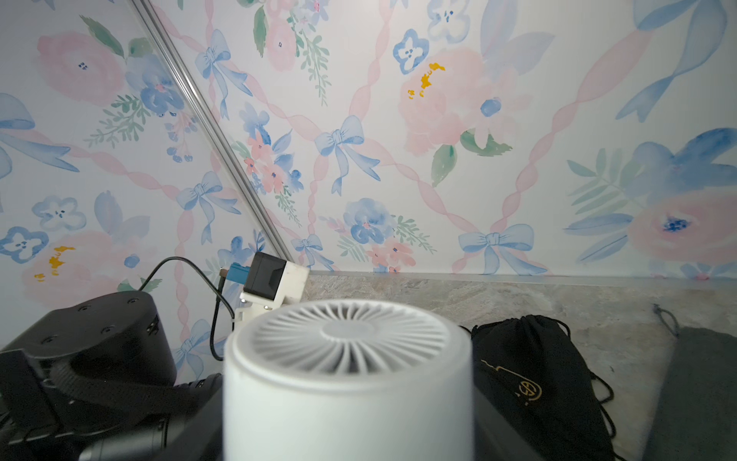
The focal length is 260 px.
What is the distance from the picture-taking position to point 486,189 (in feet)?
1.641

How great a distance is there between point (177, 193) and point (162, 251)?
157 mm

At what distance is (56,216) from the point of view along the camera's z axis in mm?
539

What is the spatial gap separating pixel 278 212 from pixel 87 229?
1.502ft

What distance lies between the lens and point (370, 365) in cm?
6.8

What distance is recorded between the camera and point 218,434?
0.075 meters

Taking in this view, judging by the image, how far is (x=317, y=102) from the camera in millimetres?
606

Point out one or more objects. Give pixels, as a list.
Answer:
- white hair dryer [346, 378]

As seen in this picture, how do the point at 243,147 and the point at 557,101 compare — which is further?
the point at 243,147

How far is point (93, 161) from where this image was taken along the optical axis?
59.4 cm

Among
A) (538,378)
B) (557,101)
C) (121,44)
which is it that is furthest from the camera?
(121,44)

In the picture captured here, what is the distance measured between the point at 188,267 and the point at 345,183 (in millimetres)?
501

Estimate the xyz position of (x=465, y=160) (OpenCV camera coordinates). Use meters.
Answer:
(0.216, -0.126, 0.495)

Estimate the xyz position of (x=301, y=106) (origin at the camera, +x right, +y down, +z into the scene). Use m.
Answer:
(-0.124, -0.284, 0.634)

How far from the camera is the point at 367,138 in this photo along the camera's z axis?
0.580m

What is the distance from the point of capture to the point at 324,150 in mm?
663

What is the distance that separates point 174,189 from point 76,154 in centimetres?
19.8

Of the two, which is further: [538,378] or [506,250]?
[506,250]
